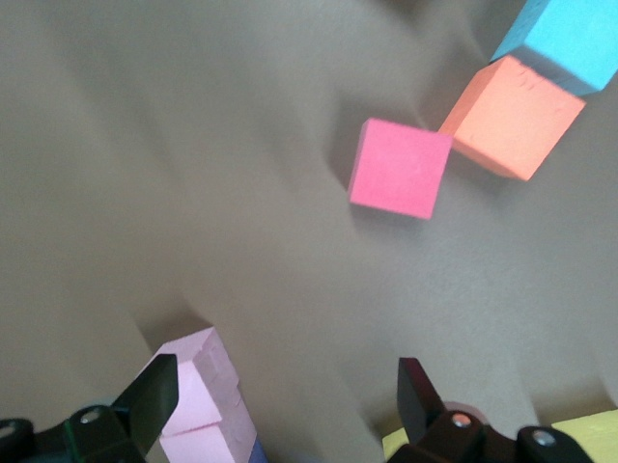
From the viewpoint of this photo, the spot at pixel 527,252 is 327 mm away.
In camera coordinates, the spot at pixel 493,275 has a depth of 334 mm.
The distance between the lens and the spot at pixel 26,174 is 343 mm.
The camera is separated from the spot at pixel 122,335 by 376 mm.
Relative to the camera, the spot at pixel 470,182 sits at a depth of 317 mm.
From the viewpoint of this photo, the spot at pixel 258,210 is 335 mm away.
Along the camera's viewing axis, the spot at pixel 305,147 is 320 mm out.
